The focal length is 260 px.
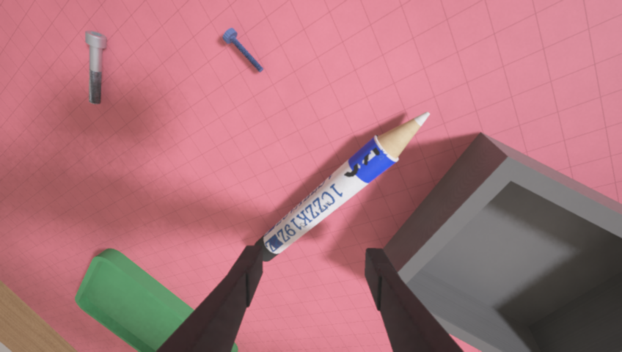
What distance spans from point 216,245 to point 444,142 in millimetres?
170

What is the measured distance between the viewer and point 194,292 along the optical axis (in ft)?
0.763

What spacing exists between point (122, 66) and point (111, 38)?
0.015 metres

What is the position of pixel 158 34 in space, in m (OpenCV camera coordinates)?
(-0.081, -0.075, 0.137)

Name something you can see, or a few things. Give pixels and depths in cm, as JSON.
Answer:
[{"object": "tray", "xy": [515, 255], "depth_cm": 13.3}, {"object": "bolt", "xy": [232, 39], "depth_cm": 12.3}, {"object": "marker", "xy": [339, 186], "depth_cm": 12.9}]

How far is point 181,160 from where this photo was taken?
0.170 meters

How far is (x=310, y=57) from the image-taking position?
0.399 feet

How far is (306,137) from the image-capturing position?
0.458 feet

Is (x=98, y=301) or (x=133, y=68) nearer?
(x=133, y=68)

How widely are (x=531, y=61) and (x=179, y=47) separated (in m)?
0.162

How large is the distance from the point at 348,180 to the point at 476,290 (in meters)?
0.103

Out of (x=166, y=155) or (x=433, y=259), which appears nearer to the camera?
(x=433, y=259)

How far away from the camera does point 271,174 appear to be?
0.156m

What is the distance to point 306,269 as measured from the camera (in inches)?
7.18

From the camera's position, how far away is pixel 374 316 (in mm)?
185

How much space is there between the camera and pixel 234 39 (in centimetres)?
12.3

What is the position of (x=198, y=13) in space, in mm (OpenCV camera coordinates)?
(-55, -80, 127)

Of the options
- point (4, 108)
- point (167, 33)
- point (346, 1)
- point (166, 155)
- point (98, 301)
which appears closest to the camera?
point (346, 1)
